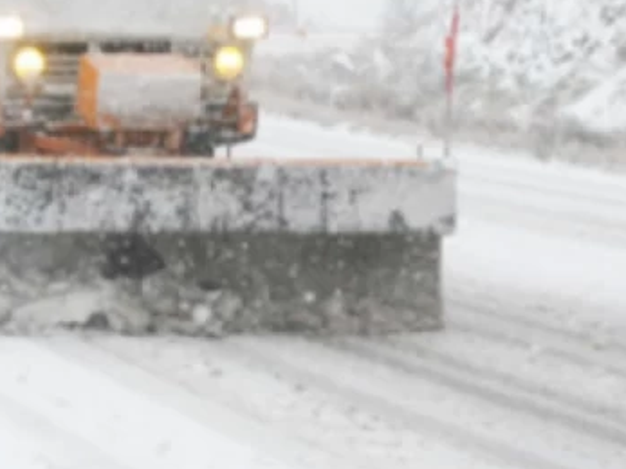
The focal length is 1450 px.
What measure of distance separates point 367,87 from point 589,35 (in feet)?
13.8

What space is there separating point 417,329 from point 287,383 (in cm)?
128

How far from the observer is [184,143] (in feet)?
24.0

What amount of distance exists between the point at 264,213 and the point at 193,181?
34cm

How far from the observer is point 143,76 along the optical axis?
695 cm

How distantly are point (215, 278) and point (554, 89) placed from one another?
19.8 meters

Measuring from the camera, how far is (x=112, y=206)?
623 cm

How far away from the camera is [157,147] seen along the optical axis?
717 cm

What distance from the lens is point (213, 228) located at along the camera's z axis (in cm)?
633

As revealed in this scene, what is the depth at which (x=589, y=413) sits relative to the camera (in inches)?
210

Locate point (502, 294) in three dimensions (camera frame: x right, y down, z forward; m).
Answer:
(0.98, 0.31, 7.74)

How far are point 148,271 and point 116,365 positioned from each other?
1061 millimetres

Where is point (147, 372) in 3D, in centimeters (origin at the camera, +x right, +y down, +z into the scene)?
(-65, 54, 566)

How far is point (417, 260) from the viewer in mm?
6813

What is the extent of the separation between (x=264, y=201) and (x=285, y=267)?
17.8 inches

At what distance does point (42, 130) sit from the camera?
6.98 m

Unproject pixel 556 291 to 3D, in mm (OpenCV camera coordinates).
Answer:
(1276, 294, 7881)

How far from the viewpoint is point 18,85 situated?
22.9 ft
